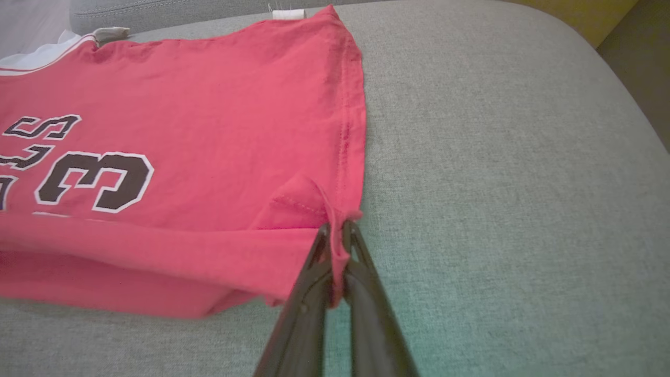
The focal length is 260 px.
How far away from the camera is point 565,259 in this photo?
0.480ft

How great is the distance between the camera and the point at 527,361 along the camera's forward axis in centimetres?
12.8

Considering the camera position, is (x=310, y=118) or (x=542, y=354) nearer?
(x=542, y=354)

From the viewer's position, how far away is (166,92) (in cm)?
20.1

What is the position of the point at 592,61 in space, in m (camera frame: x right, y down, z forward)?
(0.243, -0.140, 0.230)

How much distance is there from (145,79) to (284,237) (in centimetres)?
20.0

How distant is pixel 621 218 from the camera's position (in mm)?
157

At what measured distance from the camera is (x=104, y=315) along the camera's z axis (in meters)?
0.139

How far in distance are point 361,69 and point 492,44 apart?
0.416 feet

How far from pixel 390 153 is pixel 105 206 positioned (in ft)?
0.608

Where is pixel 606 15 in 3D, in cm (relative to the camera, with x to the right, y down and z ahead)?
(40.5, -29.0, 35.2)

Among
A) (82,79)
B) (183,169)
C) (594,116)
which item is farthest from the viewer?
(82,79)

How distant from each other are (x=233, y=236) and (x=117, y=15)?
456mm

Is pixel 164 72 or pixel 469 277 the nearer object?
pixel 469 277

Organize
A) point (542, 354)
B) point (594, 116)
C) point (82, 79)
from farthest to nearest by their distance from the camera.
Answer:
point (82, 79) > point (594, 116) > point (542, 354)

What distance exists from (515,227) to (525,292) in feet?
0.123

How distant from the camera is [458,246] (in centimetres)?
14.9

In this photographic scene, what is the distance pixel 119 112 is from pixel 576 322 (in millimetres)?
332

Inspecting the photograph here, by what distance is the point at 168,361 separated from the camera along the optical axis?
131mm

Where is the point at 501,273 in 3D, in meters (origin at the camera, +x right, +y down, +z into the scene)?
(0.093, 0.036, 0.143)

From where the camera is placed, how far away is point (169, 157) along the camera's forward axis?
0.172 metres

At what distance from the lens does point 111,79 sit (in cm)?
21.3

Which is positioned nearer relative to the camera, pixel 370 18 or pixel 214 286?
pixel 214 286
